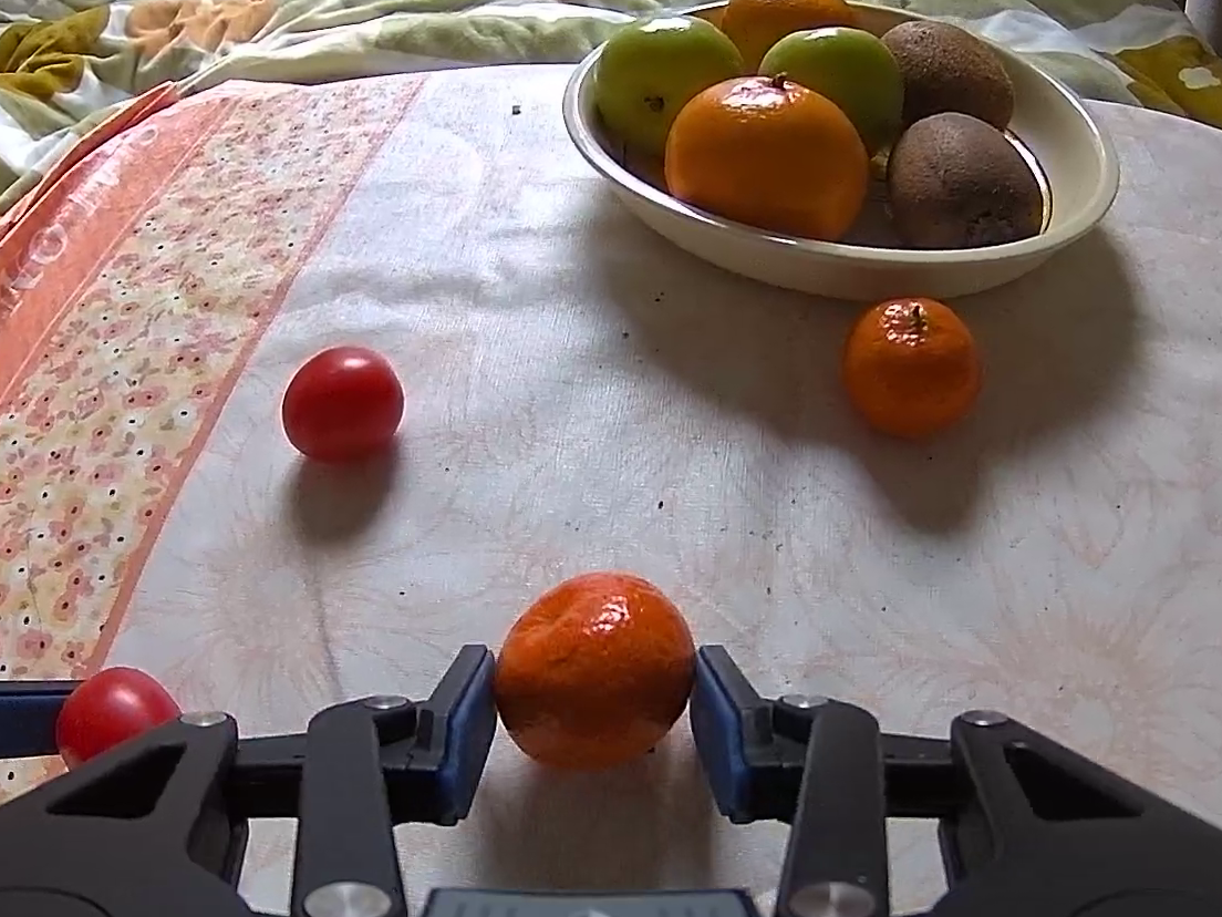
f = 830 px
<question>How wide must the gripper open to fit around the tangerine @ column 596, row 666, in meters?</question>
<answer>around 0.036 m</answer>
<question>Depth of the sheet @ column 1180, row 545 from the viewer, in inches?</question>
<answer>around 7.1 in</answer>
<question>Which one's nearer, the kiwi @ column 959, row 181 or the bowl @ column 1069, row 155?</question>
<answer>the kiwi</answer>
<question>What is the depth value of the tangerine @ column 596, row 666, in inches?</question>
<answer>around 5.1 in</answer>
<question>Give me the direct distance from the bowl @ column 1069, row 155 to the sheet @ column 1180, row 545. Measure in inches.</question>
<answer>around 6.3 in</answer>
